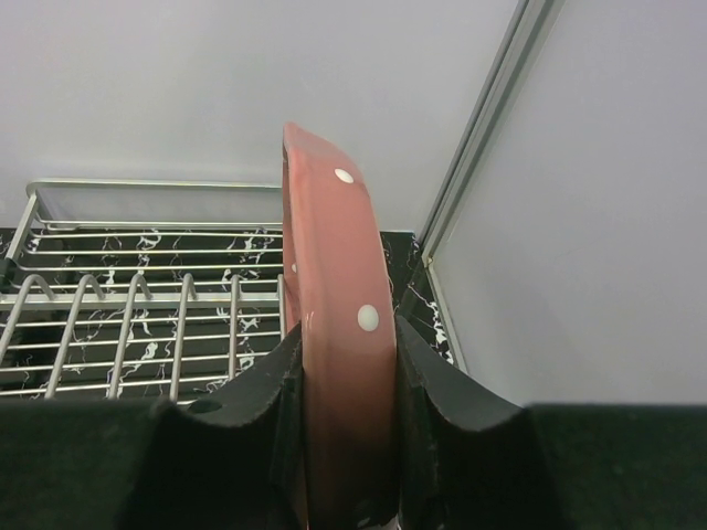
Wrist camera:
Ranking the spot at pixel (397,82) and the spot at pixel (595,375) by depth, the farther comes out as the spot at pixel (397,82).
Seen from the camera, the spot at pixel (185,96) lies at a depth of 44.3 centimeters.
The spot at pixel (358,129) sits 50.8 centimeters from the camera.
